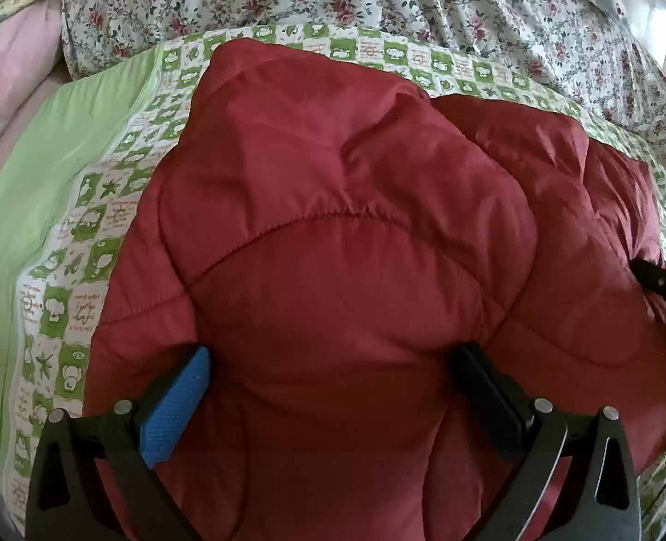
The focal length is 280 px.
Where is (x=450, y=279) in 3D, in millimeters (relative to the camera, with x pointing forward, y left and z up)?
(104, -45, -4)

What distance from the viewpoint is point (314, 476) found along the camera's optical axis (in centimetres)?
8.2

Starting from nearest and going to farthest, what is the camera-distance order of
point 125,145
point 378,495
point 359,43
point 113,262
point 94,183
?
1. point 378,495
2. point 113,262
3. point 94,183
4. point 125,145
5. point 359,43

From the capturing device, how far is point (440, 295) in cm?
10.3

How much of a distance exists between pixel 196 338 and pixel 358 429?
0.236 ft

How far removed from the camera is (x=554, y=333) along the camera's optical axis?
9.0 centimetres

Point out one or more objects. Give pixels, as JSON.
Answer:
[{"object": "red padded jacket", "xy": [347, 247]}]

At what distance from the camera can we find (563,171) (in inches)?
4.88

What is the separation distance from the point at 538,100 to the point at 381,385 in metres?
0.538

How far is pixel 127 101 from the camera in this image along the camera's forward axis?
31.1 cm

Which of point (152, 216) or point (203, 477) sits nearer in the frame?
point (203, 477)

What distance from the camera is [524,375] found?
92 millimetres

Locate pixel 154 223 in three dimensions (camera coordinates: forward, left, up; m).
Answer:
(0.106, 0.078, 0.020)

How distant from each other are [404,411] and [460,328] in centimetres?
3.9

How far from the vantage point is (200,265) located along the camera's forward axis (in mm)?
104

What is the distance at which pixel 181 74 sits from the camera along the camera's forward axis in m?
0.325

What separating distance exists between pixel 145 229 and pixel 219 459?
10.0cm

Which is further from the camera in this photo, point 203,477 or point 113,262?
point 113,262
